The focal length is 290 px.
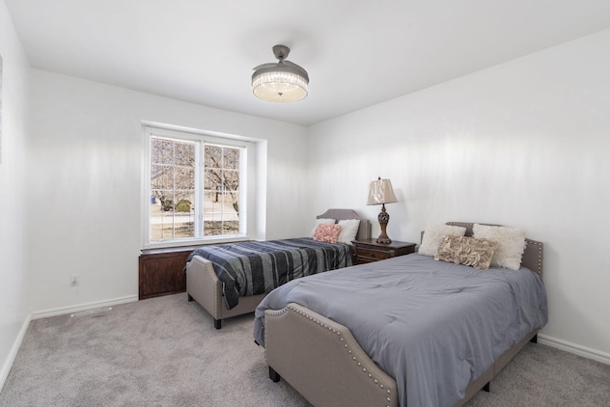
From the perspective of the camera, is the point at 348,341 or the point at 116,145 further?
the point at 116,145

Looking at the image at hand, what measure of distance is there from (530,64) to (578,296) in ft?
6.71

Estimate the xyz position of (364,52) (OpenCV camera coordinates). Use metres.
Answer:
(0.53, -1.36, 2.58)

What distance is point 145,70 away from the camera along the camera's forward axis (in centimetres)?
296

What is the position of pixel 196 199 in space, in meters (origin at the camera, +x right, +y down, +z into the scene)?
(-1.62, -0.06, 4.28)

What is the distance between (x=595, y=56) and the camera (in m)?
2.27

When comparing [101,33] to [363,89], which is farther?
[363,89]

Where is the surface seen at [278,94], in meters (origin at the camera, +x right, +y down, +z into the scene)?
(-0.24, -0.96, 2.55)

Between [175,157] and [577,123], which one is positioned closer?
[577,123]

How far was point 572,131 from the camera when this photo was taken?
7.78 feet

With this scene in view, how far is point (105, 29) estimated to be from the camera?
2.27 metres

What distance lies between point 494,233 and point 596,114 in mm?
1193

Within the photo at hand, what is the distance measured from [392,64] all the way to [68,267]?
13.1 ft

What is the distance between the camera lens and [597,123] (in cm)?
226

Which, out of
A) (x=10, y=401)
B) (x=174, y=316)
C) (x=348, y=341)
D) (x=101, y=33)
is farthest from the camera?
(x=174, y=316)

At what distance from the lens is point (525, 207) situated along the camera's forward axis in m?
2.61

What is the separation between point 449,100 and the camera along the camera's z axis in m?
3.16

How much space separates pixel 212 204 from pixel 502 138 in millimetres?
3798

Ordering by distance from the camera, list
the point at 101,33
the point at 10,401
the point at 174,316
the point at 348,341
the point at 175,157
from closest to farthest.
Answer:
1. the point at 348,341
2. the point at 10,401
3. the point at 101,33
4. the point at 174,316
5. the point at 175,157

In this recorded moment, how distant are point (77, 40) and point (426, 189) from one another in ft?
12.1

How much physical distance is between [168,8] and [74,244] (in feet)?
8.66

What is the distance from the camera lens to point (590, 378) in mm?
2003

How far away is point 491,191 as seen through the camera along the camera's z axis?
2.83 m
